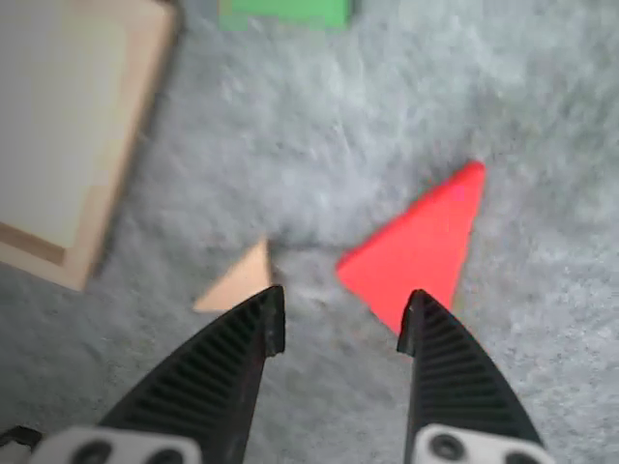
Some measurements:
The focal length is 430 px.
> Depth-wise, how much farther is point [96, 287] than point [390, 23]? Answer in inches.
2.1in
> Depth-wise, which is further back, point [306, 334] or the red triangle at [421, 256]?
point [306, 334]
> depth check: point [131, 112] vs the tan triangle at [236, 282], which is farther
the tan triangle at [236, 282]
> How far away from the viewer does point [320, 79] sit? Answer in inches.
6.0in
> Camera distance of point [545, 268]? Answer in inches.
7.2in
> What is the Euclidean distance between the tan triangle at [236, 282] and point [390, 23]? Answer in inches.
4.4in
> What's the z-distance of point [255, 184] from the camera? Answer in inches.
6.7in
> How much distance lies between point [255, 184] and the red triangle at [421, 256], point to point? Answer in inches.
2.8in
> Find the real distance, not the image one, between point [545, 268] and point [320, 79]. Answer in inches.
4.7in
